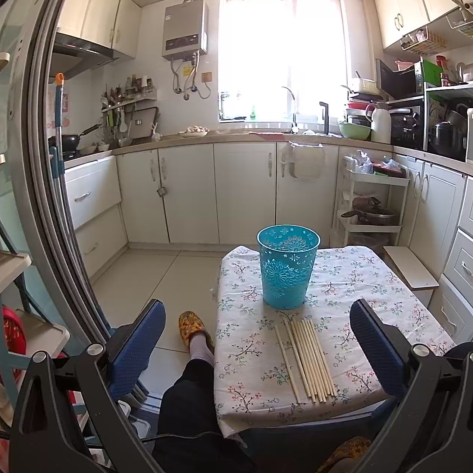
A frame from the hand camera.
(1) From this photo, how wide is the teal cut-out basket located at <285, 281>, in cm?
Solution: 10.6 centimeters
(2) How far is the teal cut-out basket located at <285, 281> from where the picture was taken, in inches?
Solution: 17.9 inches
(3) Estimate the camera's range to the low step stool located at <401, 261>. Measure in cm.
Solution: 95.2 centimeters
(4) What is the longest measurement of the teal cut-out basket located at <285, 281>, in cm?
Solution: 19.3 centimeters
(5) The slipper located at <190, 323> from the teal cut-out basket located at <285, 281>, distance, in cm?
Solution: 59.1 centimeters
